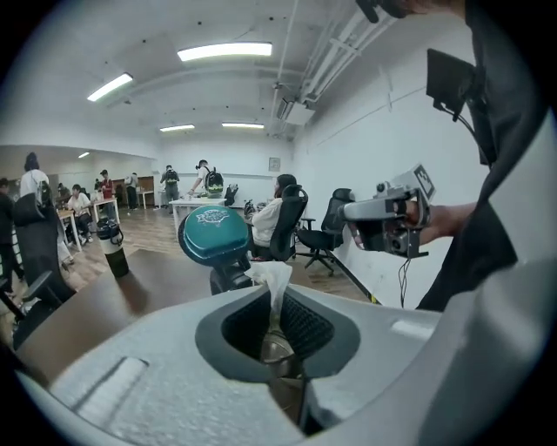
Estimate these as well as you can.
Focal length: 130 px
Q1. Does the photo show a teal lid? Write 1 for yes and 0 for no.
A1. 1

